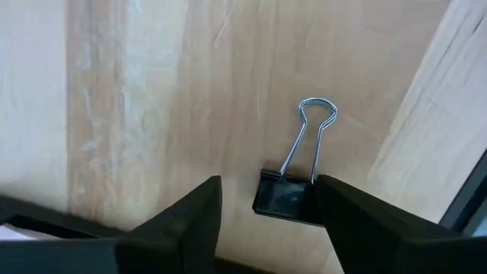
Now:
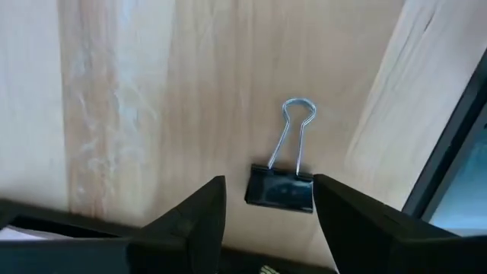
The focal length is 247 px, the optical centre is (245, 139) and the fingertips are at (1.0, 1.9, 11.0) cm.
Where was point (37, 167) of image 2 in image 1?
[37, 166]
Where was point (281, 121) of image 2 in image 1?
[298, 124]
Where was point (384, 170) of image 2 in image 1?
[414, 188]
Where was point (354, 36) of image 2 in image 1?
[389, 37]
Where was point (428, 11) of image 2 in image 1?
[479, 11]
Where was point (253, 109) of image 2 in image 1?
[268, 111]
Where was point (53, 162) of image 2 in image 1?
[54, 161]
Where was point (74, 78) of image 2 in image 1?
[80, 73]
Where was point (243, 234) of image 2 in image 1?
[252, 249]
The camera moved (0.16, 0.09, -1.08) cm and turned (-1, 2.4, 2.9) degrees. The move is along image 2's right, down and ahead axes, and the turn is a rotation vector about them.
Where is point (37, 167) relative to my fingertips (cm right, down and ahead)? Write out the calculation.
Same point in image 1: (37, 166)
Lens distortion: small
With the camera's turn undone = (37, 166) rotated by (1, -2.4, -2.9) degrees = (21, 174)
Parallax in x = 21 − 37 = -16 px
Pixels from centre = 21 − 245 = -224 px
Depth = (focal length × move right − pixels from centre × move ahead) ÷ parallax = (247 × 0.16 − (-224) × (-1.08)) ÷ (-16) = (39.52 − 241.92) ÷ (-16) = -202.4 ÷ (-16) = 12.7 cm
Right of the camera ≈ -10.9 cm
Down from the camera ≈ 1.5 cm
From the fingertips = (right, down, depth) − fingertips = (-10.9, 1.5, 12.7) − (1.0, 1.9, 11.0) = (-11.9, -0.4, 1.7) cm
Between the fingers? no
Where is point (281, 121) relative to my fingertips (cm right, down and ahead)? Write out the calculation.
Same point in image 1: (298, 124)
Lens distortion: small
With the camera's turn undone = (298, 124) rotated by (1, -2.4, -2.9) degrees = (286, 117)
Parallax in x = 286 − 281 = 5 px, too small to triangulate
Depth by eye ≈ 11.7 cm
Right of the camera = (x − centre x) × depth ÷ focal length = (281 − 245) × 11.7 ÷ 247 = 1.7 cm
Down from the camera = (y − centre y) × depth ÷ focal length = (121 − 139) × 11.7 ÷ 247 = -0.9 cm
From the fingertips = (right, down, depth) − fingertips = (1.7, -0.9, 11.7) − (1.0, 1.9, 11.0) = (0.7, -2.8, 0.7) cm
Between the fingers? no
